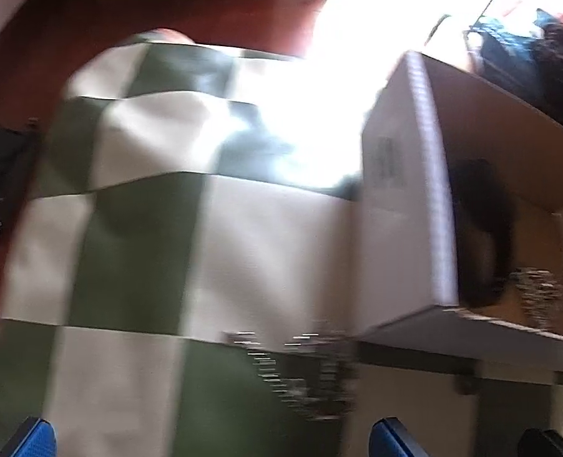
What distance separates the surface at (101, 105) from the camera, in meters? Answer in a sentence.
The surface at (101, 105) has a depth from the camera of 0.228 meters.
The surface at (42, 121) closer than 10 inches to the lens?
No
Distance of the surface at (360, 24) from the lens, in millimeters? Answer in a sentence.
From the viewpoint of this photo, the surface at (360, 24) is 1108 millimeters away.
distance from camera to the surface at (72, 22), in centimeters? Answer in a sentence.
Along the camera's viewing axis, the surface at (72, 22) is 88.2 centimeters out.
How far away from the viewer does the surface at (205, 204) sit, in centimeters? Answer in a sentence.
In this image, the depth of the surface at (205, 204) is roughly 17.7 centimeters.
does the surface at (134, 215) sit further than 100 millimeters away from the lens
Yes
